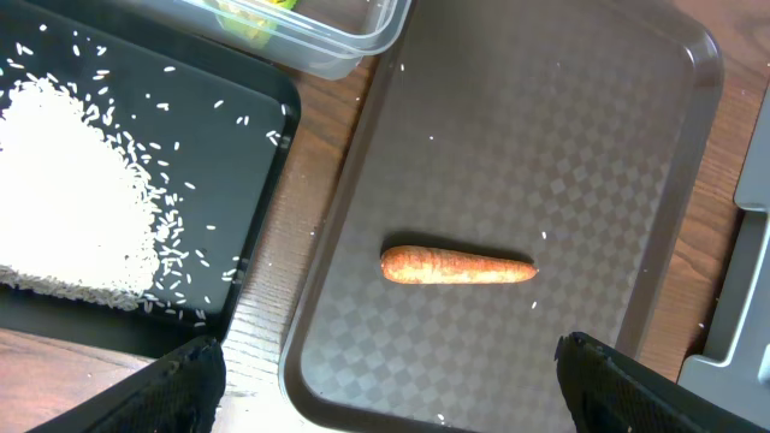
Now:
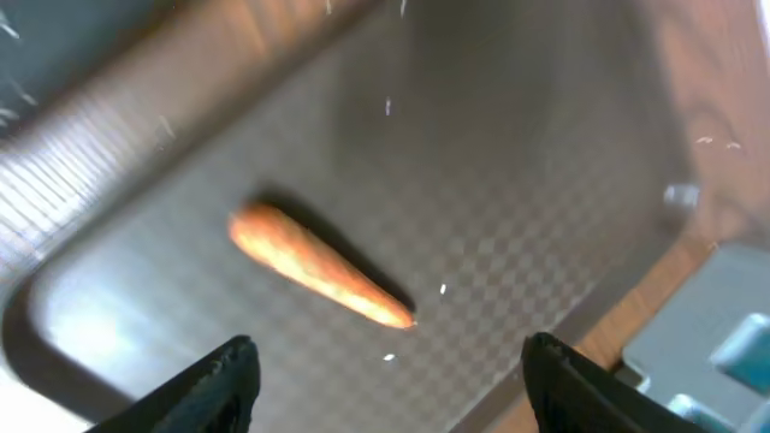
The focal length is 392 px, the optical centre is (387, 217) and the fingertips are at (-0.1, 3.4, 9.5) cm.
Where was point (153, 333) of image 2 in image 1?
[373, 364]
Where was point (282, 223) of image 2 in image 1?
[412, 251]
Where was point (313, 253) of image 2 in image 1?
[441, 259]
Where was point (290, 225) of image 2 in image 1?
[418, 250]
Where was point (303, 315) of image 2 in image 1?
[457, 305]
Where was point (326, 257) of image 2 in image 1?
[451, 258]
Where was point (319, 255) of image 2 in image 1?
[446, 259]
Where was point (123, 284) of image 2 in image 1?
[338, 342]
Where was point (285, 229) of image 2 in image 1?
[416, 254]
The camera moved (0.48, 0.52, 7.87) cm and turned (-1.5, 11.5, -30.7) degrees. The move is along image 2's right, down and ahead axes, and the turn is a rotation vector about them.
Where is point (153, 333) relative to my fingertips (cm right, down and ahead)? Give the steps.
Same point in image 1: (373, 364)
Lens distortion: small
Without the rotation = (373, 364) rotated by (1.5, -11.5, 30.7) degrees = (222, 310)
Parallax in x = 222 − 153 = 69 px
Pixels from centre = 222 − 387 = -165 px
Depth = (focal length × move right − pixels from centre × move ahead) ÷ parallax = (392 × 0.48 − (-165) × 7.87) ÷ 69 = (188.16 − (-1298.55)) ÷ 69 = 1486.71 ÷ 69 = 21.5 cm
Right of the camera ≈ -13.0 cm
Down from the camera ≈ 6.5 cm
Offset = (right, down, depth) − fingertips = (-13.0, 6.5, 21.5) − (-0.1, 3.4, 9.5) = (-12.9, 3.1, 12.0) cm
Between the fingers? no
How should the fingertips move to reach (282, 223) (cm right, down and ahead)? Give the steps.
Same point in image 1: (412, 251)
Lens distortion: small
Without the rotation = (412, 251) rotated by (1.5, -11.5, 30.7) degrees = (318, 229)
Parallax in x = 318 − 282 = 36 px
Pixels from centre = 318 − 387 = -69 px
Depth = (focal length × move right − pixels from centre × move ahead) ÷ parallax = (392 × 0.48 − (-69) × 7.87) ÷ 36 = (188.16 − (-543.03)) ÷ 36 = 731.19 ÷ 36 = 20.3 cm
Right of the camera = (x − centre x) × depth ÷ focal length = (282 − 387) × 20.3 ÷ 392 = -5.4 cm
Down from the camera = (y − centre y) × depth ÷ focal length = (223 − 217) × 20.3 ÷ 392 = 0.3 cm
Offset = (right, down, depth) − fingertips = (-5.4, 0.3, 20.3) − (-0.1, 3.4, 9.5) = (-5.3, -3.1, 10.8) cm
Between the fingers? no
